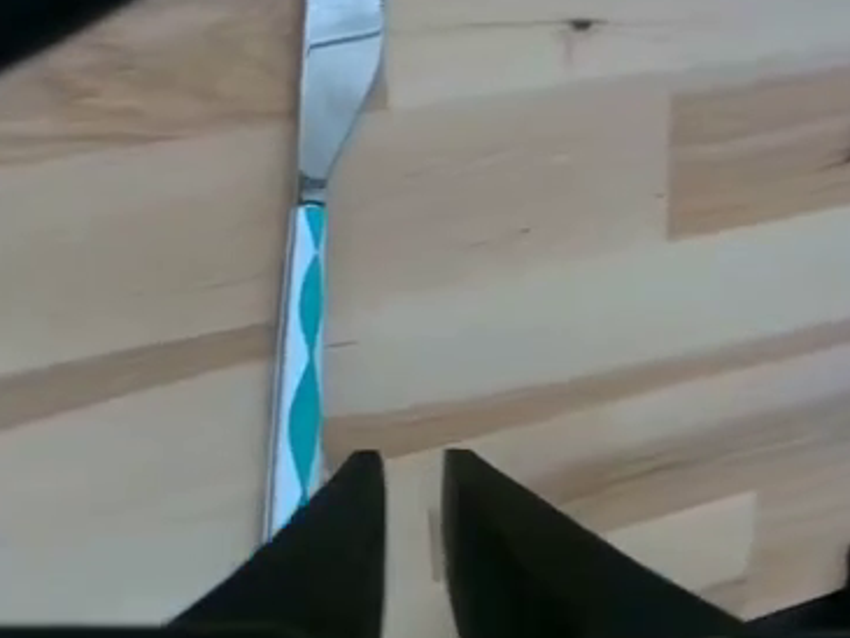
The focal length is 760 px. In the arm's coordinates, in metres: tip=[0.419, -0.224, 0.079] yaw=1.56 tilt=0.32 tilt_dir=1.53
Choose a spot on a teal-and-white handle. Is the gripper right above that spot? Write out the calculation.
Teal-and-white handle: at (299, 327)
Where the gripper would land: (295, 330)
Offset right in the image ≈ 0.001 m
Offset up in the image ≈ 0.001 m
Image right, in the arm's axes = (cos(yaw), sin(yaw)) = (cos(1.56), sin(1.56)) = (0.011, 1.000)
Image up, in the arm's axes = (-sin(yaw), cos(yaw)) = (-1.000, 0.011)
Move = offset right * image right + offset up * image up = 0.001 * (0.011, 1.000) + 0.001 * (-1.000, 0.011) = (-0.001, 0.001) m
Target = tip + move = (0.419, -0.224) + (-0.001, 0.001) = (0.418, -0.223) m
Distance to move = sqrt((-0.001)^2 + 0.001^2) = 0.001 m
Lined up (within 0.02 m)? 0.001 < 0.02, so yes
